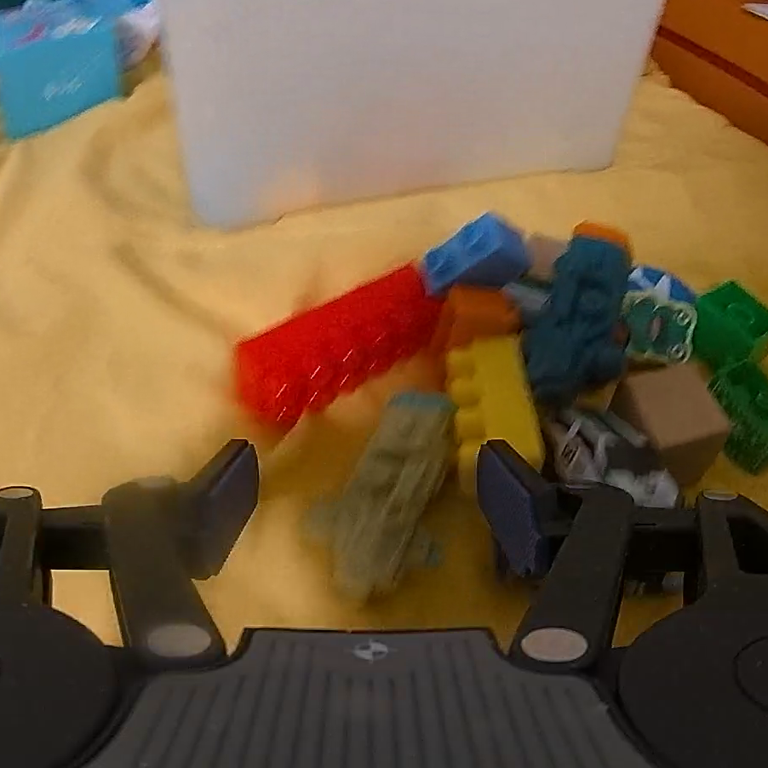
Which one would leave less free room on a small plate if set down on it, the red block seen at (315, 357) or the white tub seen at (363, 37)?
Answer:
the white tub
Should I tell someone to clear more table space for the red block seen at (315, 357) than for the white tub seen at (363, 37)?
Answer:
no
